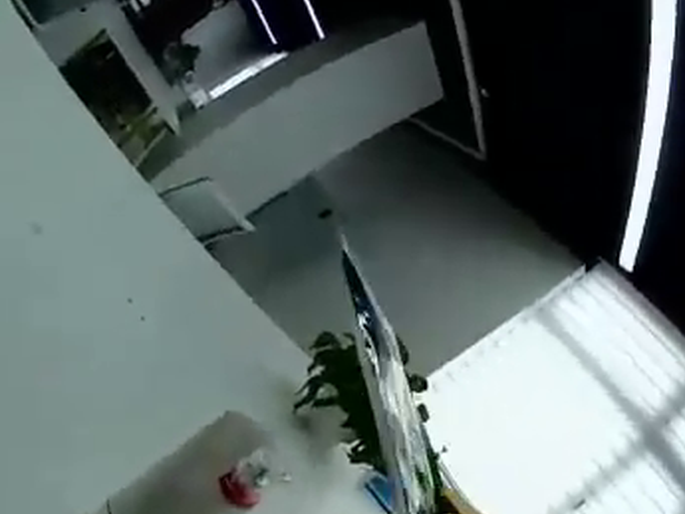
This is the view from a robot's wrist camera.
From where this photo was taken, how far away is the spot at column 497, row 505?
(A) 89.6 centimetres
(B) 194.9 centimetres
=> (B)
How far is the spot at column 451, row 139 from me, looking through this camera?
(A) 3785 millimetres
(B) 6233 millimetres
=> (A)
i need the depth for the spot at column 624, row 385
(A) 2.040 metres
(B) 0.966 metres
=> (A)
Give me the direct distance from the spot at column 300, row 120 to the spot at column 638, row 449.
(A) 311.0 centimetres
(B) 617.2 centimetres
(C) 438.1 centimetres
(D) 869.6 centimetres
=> (A)
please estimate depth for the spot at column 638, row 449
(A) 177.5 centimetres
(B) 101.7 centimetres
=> (A)
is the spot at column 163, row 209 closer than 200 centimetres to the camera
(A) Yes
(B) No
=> (A)
